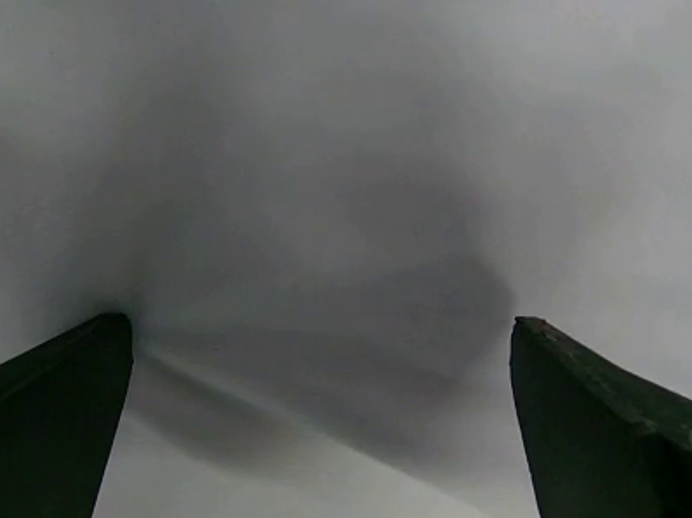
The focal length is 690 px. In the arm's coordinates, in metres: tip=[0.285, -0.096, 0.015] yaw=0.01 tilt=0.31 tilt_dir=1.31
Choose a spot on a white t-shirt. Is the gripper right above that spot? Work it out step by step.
White t-shirt: at (317, 99)
Where the gripper would land: (316, 317)
Offset right in the picture ~ 0.002 m
Offset up in the picture ~ 0.052 m
Picture right, in the arm's axes = (cos(yaw), sin(yaw)) = (cos(0.01), sin(0.01)) = (1.000, 0.010)
Picture up, in the arm's axes = (-sin(yaw), cos(yaw)) = (-0.010, 1.000)
Move = offset right * picture right + offset up * picture up = 0.002 * (1.000, 0.010) + 0.052 * (-0.010, 1.000) = (0.001, 0.052) m
Target = tip + move = (0.285, -0.096) + (0.001, 0.052) = (0.286, -0.044) m
Length of the move = sqrt(0.001**2 + 0.052**2) = 0.052 m
Lined up (within 0.02 m)? 0.052 >= 0.02, so no
